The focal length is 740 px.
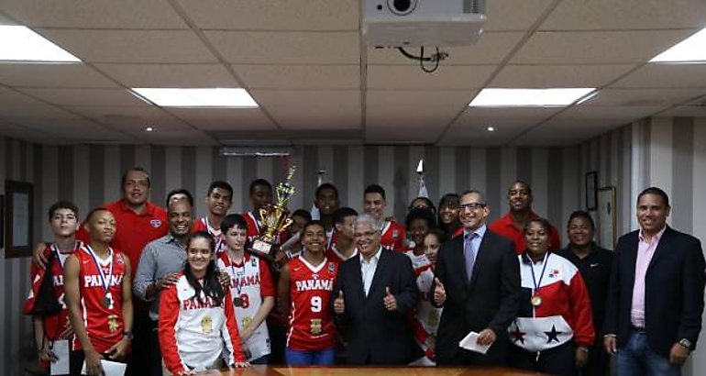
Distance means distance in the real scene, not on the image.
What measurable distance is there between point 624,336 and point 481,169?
3992 millimetres

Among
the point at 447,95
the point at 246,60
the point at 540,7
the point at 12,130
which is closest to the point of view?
the point at 540,7

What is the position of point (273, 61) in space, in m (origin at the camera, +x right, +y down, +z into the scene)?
(-0.43, -0.68, 4.00)

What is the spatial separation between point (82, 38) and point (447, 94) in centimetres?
243

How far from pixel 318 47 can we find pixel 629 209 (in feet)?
12.1

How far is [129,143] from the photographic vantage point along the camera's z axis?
8188 mm

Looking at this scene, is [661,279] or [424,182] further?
[424,182]

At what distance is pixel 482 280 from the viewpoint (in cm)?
433

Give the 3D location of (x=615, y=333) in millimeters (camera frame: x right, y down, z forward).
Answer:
(1660, 918, 4668)

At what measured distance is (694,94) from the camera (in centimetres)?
492

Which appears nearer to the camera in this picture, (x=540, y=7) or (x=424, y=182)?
(x=540, y=7)

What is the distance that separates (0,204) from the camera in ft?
22.7

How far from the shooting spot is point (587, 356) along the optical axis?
468 centimetres

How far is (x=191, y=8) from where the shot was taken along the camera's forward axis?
119 inches

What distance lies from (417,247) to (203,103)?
6.27ft

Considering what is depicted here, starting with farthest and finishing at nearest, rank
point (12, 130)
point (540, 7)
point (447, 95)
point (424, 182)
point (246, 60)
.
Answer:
point (424, 182) > point (12, 130) > point (447, 95) > point (246, 60) > point (540, 7)

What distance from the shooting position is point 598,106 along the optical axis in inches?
216

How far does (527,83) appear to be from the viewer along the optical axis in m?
4.62

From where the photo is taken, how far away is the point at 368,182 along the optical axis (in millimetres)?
8398

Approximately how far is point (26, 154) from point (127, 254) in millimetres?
3258

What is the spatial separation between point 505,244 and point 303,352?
60.3 inches

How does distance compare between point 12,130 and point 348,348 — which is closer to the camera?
point 348,348

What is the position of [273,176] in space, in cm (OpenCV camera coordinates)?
(-90, -13, 838)
